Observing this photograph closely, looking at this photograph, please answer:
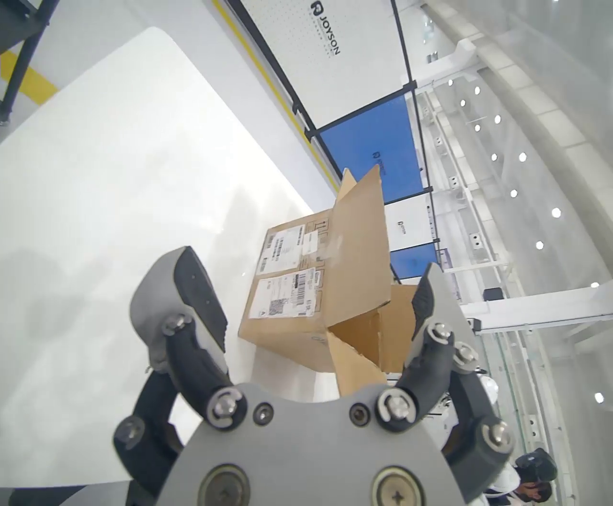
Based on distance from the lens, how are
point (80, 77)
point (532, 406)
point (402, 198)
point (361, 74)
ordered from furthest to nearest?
point (532, 406) → point (402, 198) → point (361, 74) → point (80, 77)

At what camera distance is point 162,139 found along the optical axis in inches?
12.87

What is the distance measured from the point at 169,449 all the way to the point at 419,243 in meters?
4.54

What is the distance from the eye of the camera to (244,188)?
471 millimetres

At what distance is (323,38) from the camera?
5.893 feet

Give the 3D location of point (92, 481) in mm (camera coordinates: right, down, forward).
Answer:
(-206, 214, 184)

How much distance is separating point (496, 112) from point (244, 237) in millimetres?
7313

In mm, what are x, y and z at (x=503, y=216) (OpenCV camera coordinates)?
(4725, -916, 5457)

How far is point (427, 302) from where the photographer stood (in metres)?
0.10

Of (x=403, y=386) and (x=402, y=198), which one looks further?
(x=402, y=198)

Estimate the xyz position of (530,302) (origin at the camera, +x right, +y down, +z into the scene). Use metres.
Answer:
(4.507, 1.008, 4.454)

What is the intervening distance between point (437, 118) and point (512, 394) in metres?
7.12

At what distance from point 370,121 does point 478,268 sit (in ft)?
15.17

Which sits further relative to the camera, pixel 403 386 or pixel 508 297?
pixel 508 297

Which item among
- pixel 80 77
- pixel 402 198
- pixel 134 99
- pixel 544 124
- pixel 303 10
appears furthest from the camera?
pixel 544 124

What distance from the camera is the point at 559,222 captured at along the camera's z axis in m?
4.49

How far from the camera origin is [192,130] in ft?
1.24

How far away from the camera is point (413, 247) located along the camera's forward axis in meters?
4.23

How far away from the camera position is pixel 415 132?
2.55 metres

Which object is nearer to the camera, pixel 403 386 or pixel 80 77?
pixel 403 386

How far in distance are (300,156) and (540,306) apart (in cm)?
556.1

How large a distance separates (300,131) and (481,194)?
5.56 m

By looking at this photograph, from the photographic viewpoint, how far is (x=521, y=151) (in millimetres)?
4883
